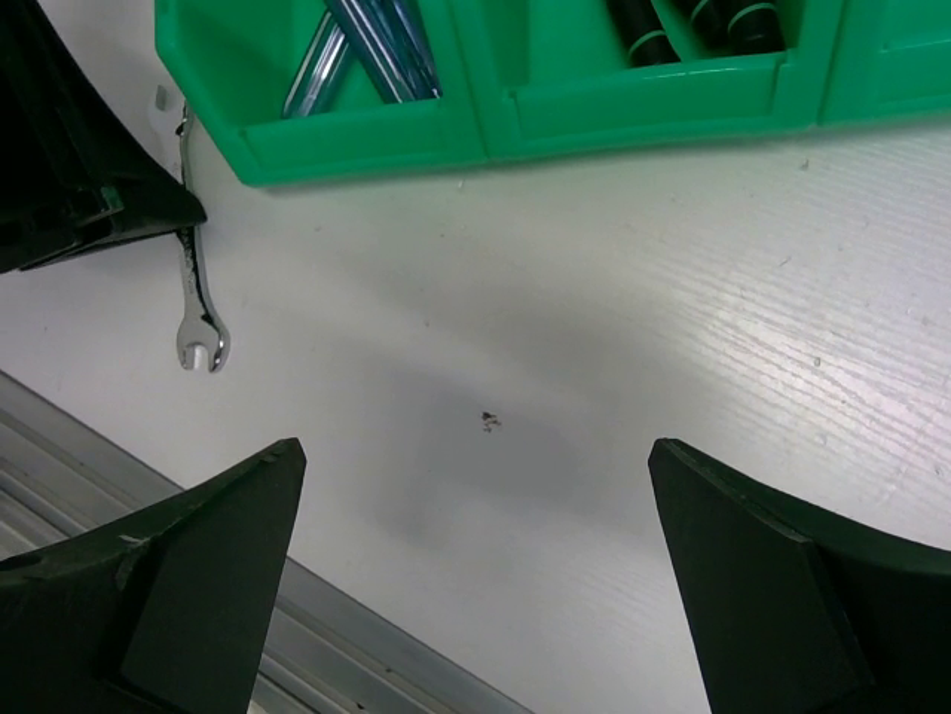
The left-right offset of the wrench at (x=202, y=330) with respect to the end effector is 148 mm to the left.
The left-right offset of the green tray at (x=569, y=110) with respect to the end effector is 36 mm to the right.
